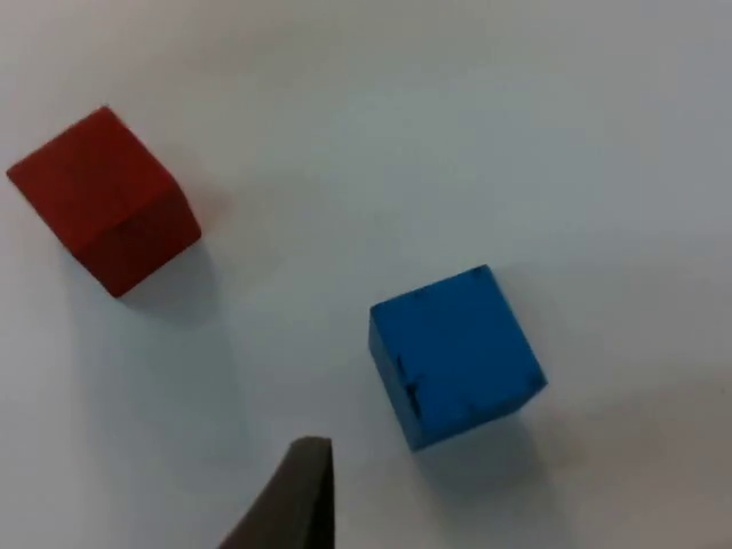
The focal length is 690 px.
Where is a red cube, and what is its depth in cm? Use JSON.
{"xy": [97, 188], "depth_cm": 26.9}
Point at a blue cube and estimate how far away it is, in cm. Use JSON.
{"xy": [459, 366], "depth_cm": 24.7}
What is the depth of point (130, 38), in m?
0.357
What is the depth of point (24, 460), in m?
0.279
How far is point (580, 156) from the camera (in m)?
0.340
